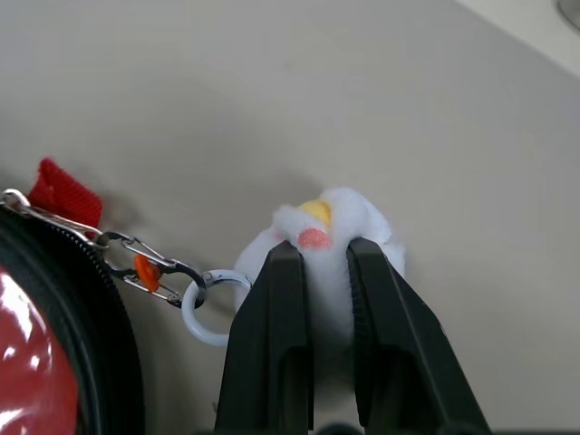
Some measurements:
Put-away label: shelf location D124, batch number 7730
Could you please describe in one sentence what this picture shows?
A black gripper is holding a fluffy white item with yellow and pink spots above a plain grey surface, beside a shiny red and black zipped case with a clip attached.
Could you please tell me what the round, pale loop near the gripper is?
It is a pale plastic-looking ring.
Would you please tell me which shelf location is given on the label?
The shelf location is D124.
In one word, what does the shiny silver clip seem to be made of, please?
Metal
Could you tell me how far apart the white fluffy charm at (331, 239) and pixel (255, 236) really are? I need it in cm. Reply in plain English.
It's about 4.2 centimetres.
